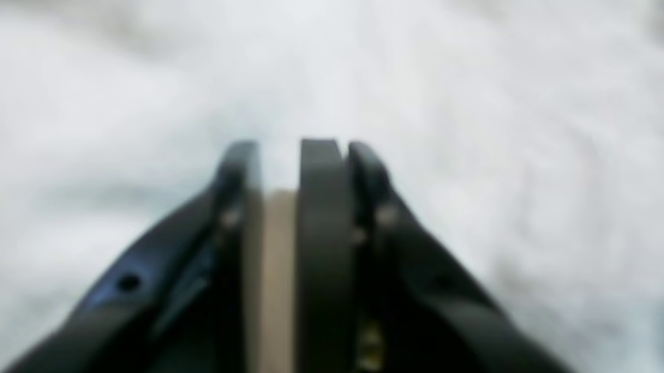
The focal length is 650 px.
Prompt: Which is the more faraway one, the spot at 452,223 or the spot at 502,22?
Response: The spot at 502,22

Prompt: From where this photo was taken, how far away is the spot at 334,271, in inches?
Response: Approx. 4.0 inches

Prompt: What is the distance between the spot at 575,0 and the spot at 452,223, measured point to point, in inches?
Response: Approx. 2.8 inches

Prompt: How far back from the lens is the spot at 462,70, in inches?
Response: Approx. 6.3 inches

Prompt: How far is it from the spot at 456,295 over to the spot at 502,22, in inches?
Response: Approx. 4.0 inches

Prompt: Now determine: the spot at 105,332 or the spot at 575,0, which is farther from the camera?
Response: The spot at 575,0

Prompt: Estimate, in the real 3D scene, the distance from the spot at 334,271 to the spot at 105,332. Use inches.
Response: Approx. 1.5 inches

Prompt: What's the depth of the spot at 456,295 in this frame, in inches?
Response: Approx. 3.3 inches

